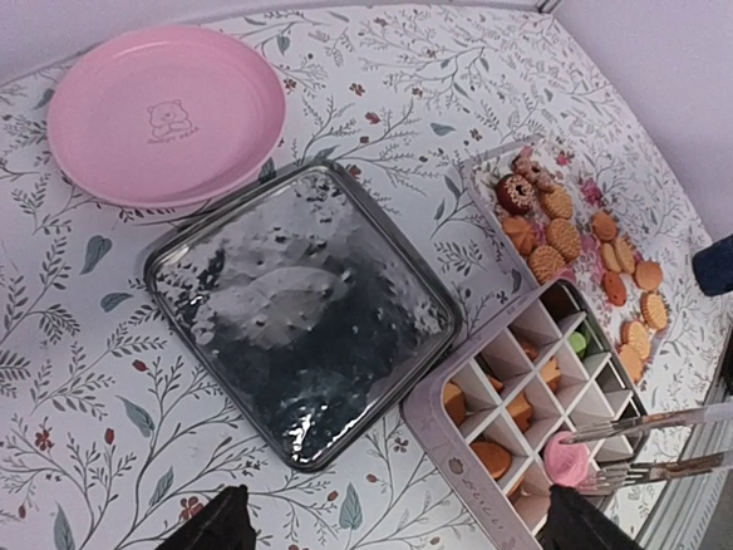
**In OpenGL-style texture coordinates with v = 0 at the bottom of the image, which has the greater v, the pink cookie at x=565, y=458 or the lid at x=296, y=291?**
the lid

**From the camera's view, is the claim 'the lid is not right of the pink cookie' mistaken?**
no

**Wedging a spacer between the lid and the pink cookie, should it be placed just right or left of the pink cookie in the image?**
left

**To retreat from the pink plate at x=166, y=118, should a gripper at the image's centre head left or right in the picture?**
right

**If someone blew on the pink plate at x=166, y=118 from the side facing the middle of the photo, which way would it drift in the image, right or left?**
left

